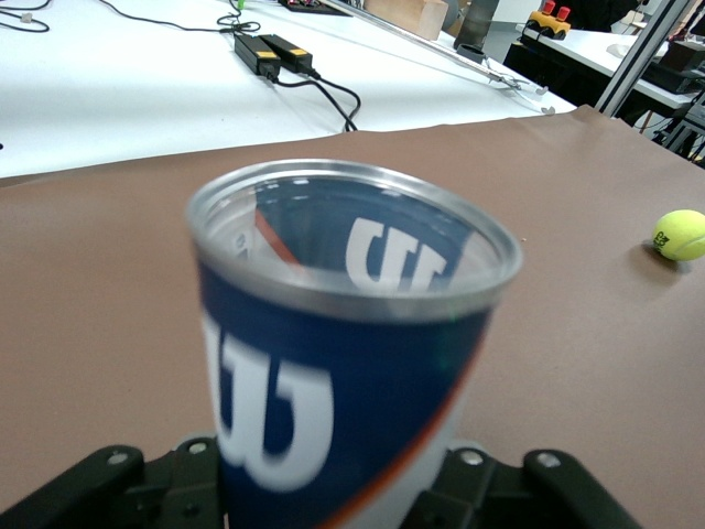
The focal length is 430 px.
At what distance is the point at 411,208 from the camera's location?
13.7 cm

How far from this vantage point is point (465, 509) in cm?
9.2

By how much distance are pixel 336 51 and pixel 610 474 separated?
0.86 metres

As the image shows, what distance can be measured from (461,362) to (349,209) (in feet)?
0.20

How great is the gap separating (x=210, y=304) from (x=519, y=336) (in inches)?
13.81

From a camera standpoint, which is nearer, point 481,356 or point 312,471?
point 312,471

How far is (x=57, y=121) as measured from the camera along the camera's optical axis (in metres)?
0.48

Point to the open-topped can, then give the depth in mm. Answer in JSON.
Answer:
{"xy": [347, 342], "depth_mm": 94}

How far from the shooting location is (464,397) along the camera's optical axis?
33.4 cm

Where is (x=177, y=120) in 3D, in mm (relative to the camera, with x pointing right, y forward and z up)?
(-229, 546, 191)

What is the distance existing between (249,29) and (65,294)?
73.3 centimetres

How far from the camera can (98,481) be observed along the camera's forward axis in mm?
99

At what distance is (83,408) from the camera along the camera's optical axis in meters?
0.26

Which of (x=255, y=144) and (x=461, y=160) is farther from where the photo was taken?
(x=461, y=160)

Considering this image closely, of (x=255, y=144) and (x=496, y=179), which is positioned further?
(x=496, y=179)

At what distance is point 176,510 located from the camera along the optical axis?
8.5 cm

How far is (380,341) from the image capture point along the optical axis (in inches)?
3.75

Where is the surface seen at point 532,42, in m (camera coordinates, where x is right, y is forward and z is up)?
(0.650, 1.559, 0.835)
